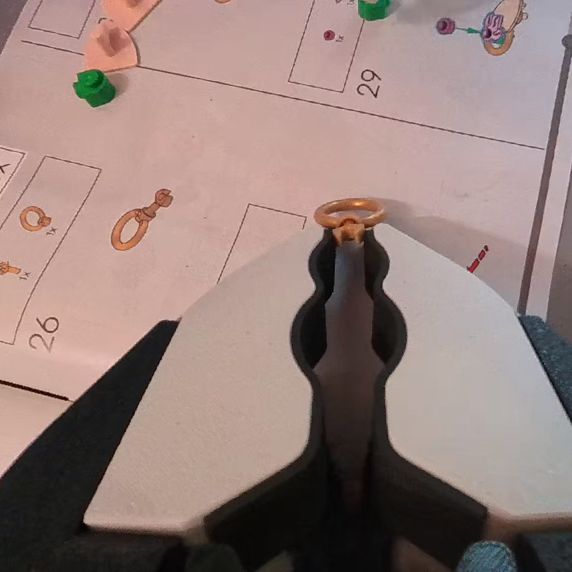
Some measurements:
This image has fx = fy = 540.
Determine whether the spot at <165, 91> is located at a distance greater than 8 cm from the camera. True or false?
True.
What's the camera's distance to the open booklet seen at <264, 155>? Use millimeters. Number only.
156
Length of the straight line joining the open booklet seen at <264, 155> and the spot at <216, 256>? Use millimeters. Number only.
33
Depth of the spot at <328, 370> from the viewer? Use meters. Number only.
0.138
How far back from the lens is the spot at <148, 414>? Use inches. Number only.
3.2
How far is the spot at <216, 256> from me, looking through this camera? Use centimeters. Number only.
15.1
